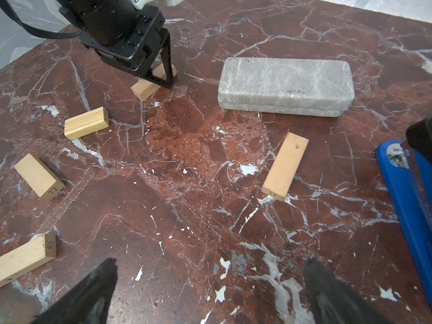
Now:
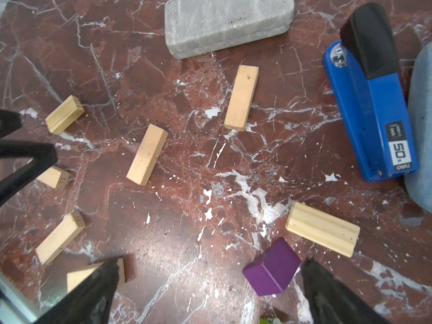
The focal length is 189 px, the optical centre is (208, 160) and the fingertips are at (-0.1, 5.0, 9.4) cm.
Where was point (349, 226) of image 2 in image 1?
out of view
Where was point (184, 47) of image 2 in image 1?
[234, 99]
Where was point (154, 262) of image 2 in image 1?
out of view
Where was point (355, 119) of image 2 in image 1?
[419, 229]
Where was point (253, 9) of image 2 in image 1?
[313, 87]
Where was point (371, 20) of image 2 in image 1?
out of view
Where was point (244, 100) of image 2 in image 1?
[289, 168]
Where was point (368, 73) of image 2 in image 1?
out of view
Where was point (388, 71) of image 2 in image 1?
out of view
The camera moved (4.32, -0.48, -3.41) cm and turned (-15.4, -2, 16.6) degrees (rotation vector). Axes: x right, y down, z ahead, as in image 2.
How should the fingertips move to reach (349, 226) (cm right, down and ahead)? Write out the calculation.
In image 1: out of view, so can't triangulate
Depth by eye ≈ 18.2 cm
Right of the camera ≈ 13.7 cm
Down from the camera ≈ 6.0 cm
From the fingertips = (right, down, depth) − fingertips = (13.7, 6.0, 18.2) − (-0.1, 5.0, 9.4) = (13.8, 1.0, 8.8) cm
Is that point where the fingertips would close? no
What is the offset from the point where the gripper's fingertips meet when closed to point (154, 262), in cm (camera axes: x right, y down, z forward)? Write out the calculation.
In image 1: out of view, so can't triangulate
Depth by eye ≈ 23.9 cm
Right of the camera ≈ -6.8 cm
Down from the camera ≈ 12.1 cm
From the fingertips = (right, down, depth) − fingertips = (-6.8, 12.1, 23.9) − (-0.1, 5.0, 9.4) = (-6.7, 7.1, 14.5) cm
Is that point where the fingertips would close? no
